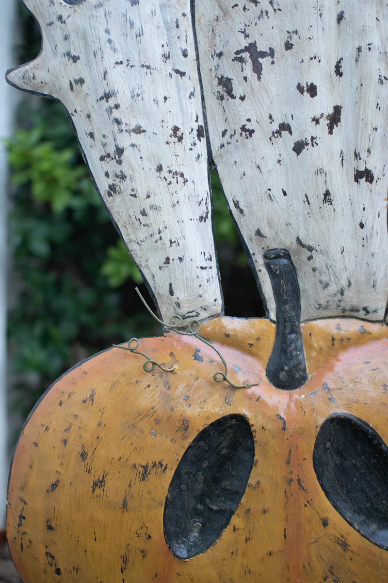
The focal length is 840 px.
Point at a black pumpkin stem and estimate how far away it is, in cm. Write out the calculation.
Location: (286, 323)
Endpoints: (280, 248), (289, 388)
Size in the image = √((289 − 280)² + (388 − 248)²) = 140 px
True size ≈ 9.5 cm
Distance from the camera = focal length × true size ÷ size in the image = 840 × 9.5 ÷ 140 = 57.0 cm
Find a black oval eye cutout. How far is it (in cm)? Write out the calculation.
Location: (207, 486)
Endpoints: (177, 557), (239, 416)
Size in the image = √((239 − 177)² + (557 − 416)²) = 154 px
True size ≈ 10.0 cm
Distance from the camera = focal length × true size ÷ size in the image = 840 × 10.0 ÷ 154 = 54.5 cm
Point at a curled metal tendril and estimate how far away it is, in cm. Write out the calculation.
Location: (184, 332)
Endpoints: (136, 288), (256, 384)
Size in the image = √((256 − 136)² + (384 − 288)²) = 154 px
True size ≈ 10.5 cm
Distance from the camera = focal length × true size ÷ size in the image = 840 × 10.5 ÷ 154 = 57.3 cm
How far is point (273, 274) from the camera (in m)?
0.58
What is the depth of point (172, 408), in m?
0.54
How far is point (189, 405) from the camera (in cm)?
54.0
